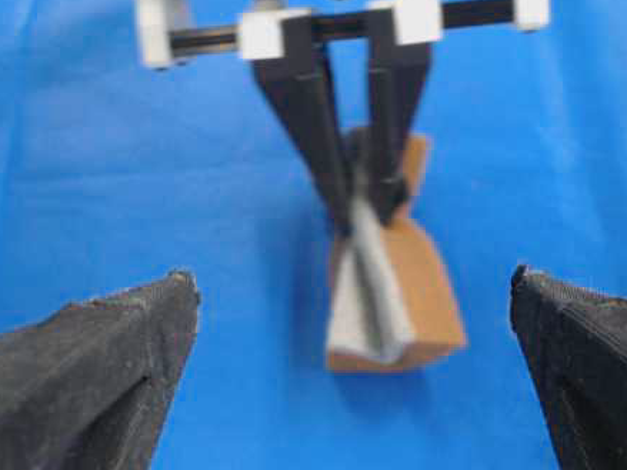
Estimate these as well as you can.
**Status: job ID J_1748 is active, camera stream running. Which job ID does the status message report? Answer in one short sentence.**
The job ID is J_1748.

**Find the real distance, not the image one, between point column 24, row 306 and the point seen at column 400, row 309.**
Just about 18.5 cm.

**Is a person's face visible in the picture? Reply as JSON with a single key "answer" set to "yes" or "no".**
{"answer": "no"}

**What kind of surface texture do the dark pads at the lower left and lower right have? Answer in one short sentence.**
They have a woven, fabric-like texture.

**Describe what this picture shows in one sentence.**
A black mechanical gripper with white parts holds an orange-brown and whitish object over a blue surface, with dark gripper pads at the lower left and right.

